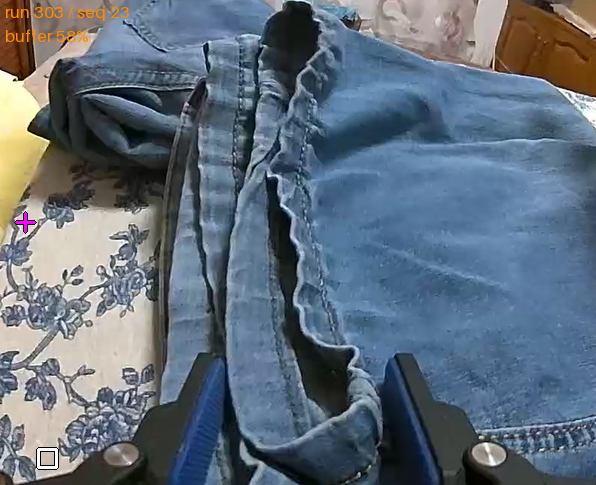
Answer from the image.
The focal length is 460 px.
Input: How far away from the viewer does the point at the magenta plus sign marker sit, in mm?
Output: around 200 millimetres
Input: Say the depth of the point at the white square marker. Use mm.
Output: around 122 millimetres
